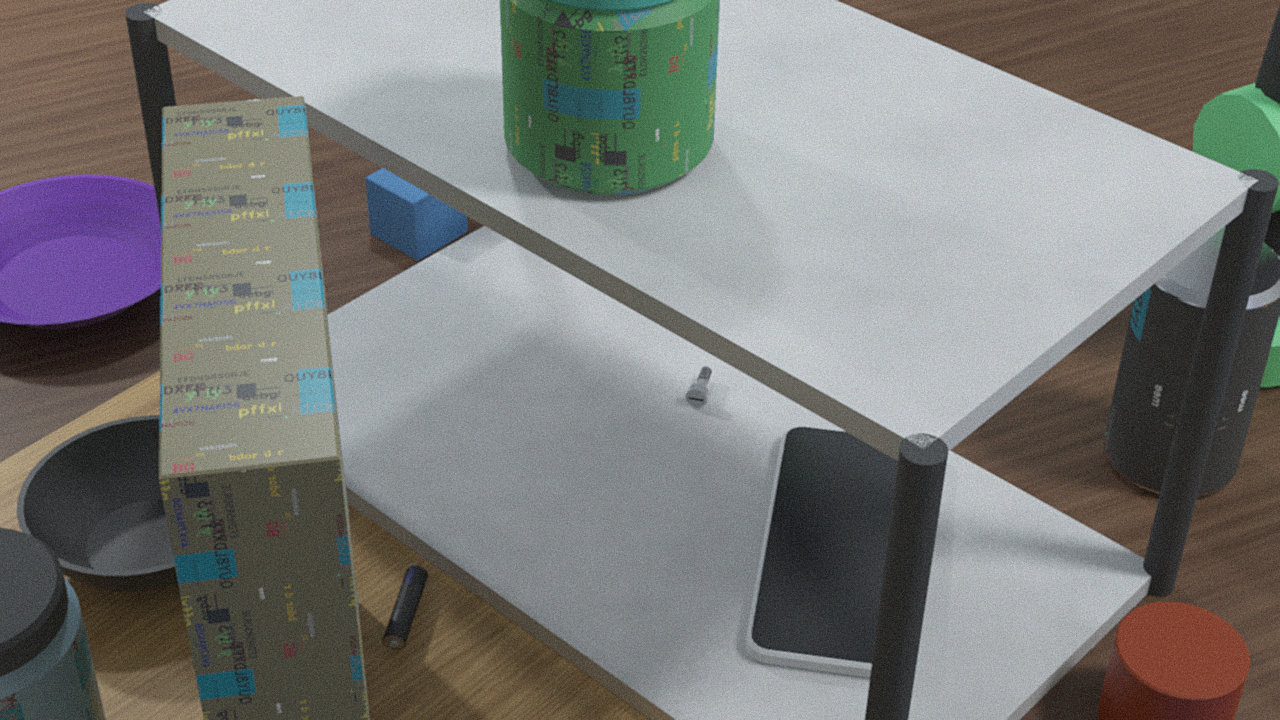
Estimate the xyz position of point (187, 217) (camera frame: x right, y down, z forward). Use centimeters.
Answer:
(-15.3, -4.8, 66.4)

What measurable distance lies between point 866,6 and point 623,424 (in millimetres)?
486

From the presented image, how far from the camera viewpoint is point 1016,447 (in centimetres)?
98.5

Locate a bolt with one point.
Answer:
(699,389)

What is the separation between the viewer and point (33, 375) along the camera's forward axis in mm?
1018

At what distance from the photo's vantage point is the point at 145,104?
0.884 meters

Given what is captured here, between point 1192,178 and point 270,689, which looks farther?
point 1192,178

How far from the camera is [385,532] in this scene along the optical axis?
3.050 feet

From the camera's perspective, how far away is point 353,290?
1080mm

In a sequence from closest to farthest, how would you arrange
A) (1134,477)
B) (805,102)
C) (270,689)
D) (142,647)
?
1. (270,689)
2. (805,102)
3. (142,647)
4. (1134,477)

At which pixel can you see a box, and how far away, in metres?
(253, 420), 0.582 metres

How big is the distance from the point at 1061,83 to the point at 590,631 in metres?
0.579

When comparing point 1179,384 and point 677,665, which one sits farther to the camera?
point 1179,384

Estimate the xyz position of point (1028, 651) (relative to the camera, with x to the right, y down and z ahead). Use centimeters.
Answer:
(17.1, 12.8, 86.1)

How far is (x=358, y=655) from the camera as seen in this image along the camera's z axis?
62.1 centimetres

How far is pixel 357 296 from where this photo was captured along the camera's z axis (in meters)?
1.076

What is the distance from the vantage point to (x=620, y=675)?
0.846 m

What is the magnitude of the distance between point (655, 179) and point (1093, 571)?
0.303 m

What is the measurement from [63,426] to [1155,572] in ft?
1.763
